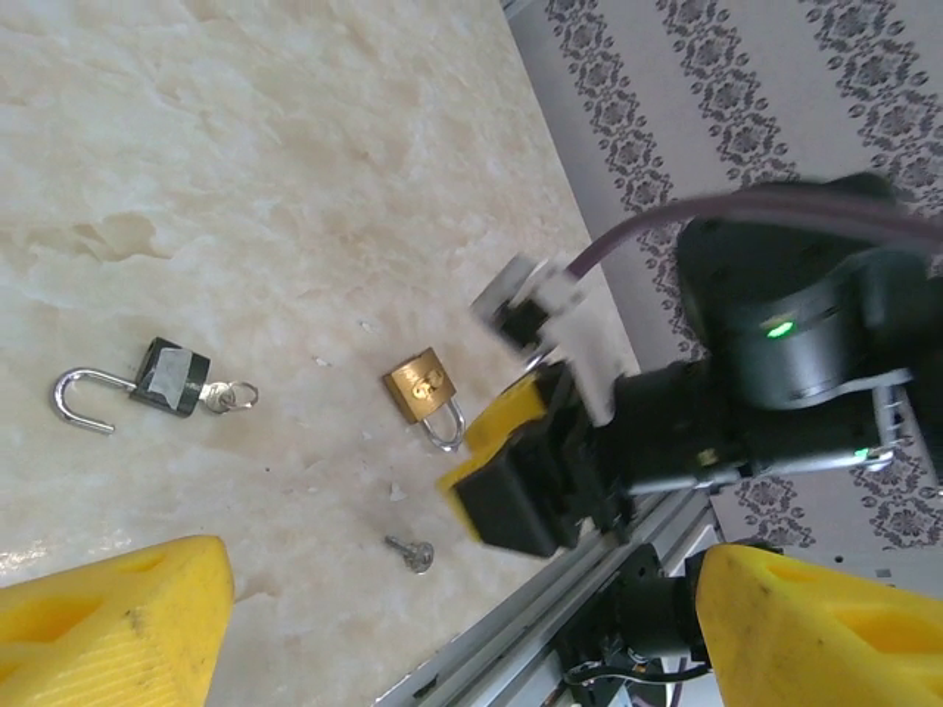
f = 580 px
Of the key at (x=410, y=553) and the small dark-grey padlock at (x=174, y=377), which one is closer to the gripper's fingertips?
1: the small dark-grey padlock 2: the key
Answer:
1
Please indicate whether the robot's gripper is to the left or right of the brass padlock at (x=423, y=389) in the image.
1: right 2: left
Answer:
1
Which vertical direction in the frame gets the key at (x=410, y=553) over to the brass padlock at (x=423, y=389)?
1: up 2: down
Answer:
1
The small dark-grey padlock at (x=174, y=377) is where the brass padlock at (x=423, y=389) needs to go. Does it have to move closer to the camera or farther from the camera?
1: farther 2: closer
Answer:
2
